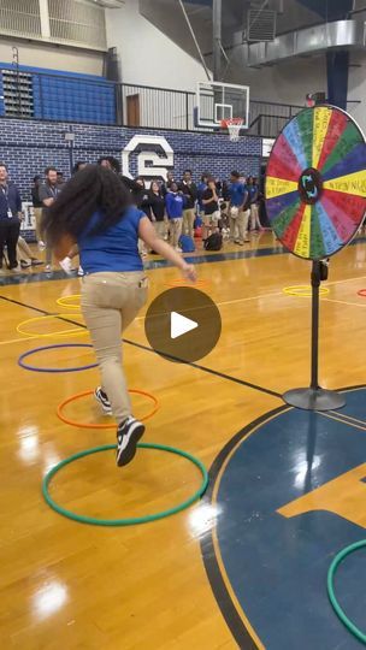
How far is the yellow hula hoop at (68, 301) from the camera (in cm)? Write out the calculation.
Opposite edges: (56, 302), (80, 302)
Physical size ~ 29.8 cm
Size in pixels = 80 - 56 = 24 px
Focal length ~ 550 px
Depth = focal length * physical size / size in pixels = 550 * 29.8 / 24 = 682.9 cm
